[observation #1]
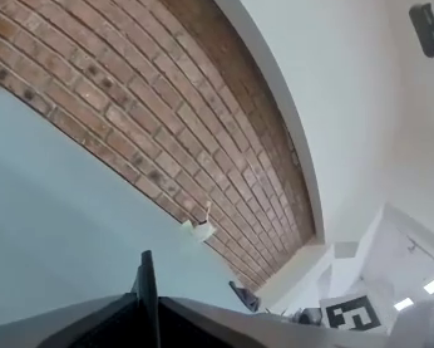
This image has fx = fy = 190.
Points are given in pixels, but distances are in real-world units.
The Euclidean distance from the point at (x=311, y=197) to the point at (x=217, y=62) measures 992 mm.
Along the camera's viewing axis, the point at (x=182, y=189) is 785 mm out.
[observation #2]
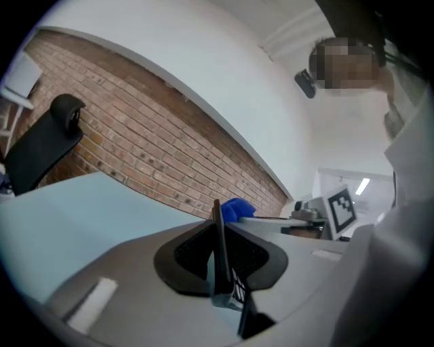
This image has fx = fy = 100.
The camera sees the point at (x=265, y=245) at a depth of 57 mm.
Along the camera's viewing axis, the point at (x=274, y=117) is 845 mm out.
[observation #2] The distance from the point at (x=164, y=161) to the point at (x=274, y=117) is 1021 mm.
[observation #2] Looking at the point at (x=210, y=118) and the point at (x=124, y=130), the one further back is the point at (x=210, y=118).
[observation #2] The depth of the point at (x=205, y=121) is 697 mm.
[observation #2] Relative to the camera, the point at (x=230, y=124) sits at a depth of 638 mm.
